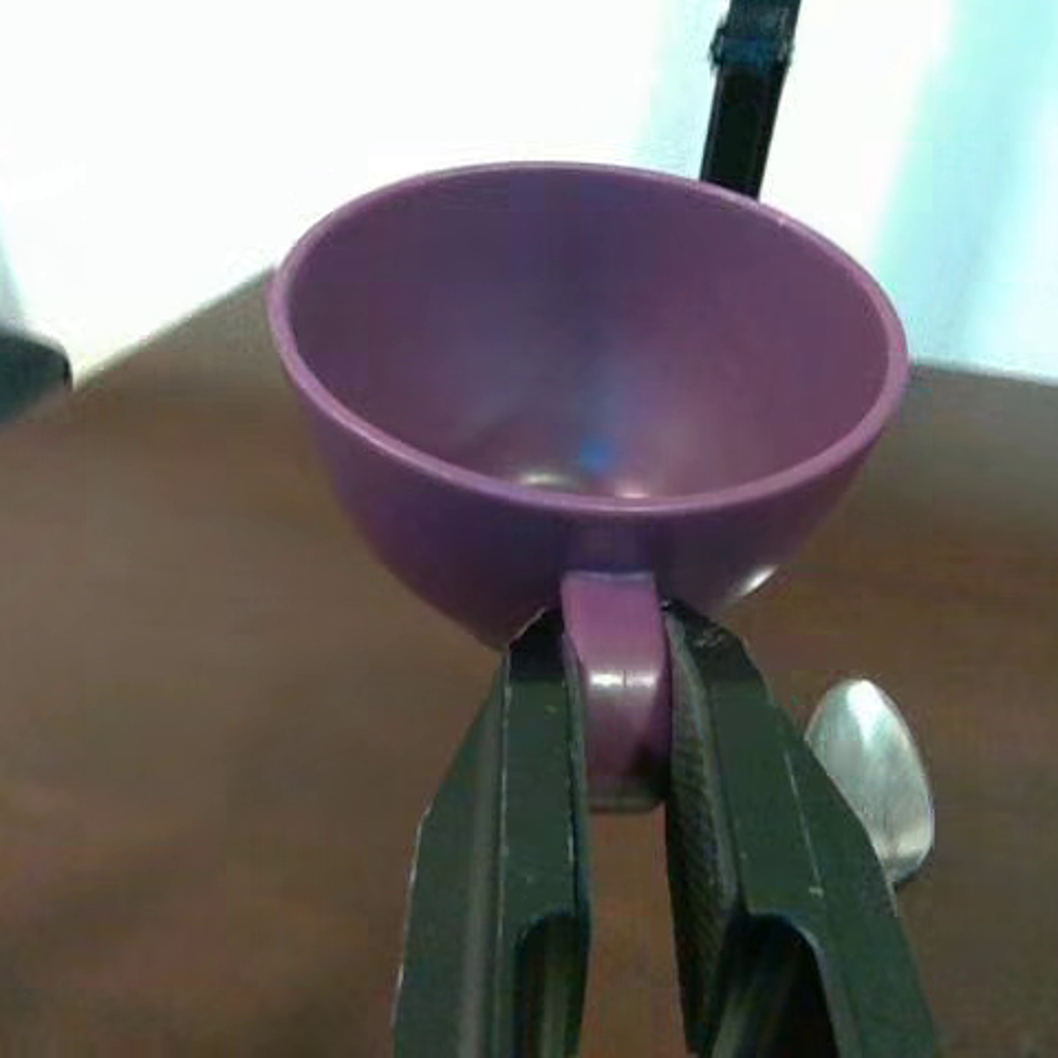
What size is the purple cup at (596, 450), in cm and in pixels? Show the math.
True size ≈ 8.2 cm
Edges: (287, 260), (778, 563)
Apparent size = √((778 - 287)² + (563 - 260)²) = 577 px
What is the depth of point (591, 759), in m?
0.09
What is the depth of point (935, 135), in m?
0.79
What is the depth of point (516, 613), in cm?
11.5
